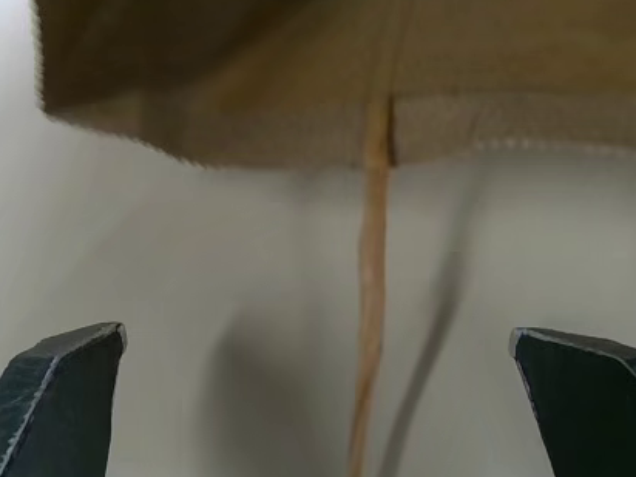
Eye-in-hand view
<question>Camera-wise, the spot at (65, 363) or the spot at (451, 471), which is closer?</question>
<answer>the spot at (65, 363)</answer>
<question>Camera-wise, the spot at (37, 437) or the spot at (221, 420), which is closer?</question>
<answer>the spot at (37, 437)</answer>
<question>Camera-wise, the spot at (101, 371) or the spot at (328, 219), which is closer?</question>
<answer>the spot at (101, 371)</answer>
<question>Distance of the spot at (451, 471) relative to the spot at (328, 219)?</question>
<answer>5.7cm</answer>
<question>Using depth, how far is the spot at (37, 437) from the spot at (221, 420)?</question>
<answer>5.5cm</answer>
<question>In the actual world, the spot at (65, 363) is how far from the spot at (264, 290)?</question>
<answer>5.9cm</answer>
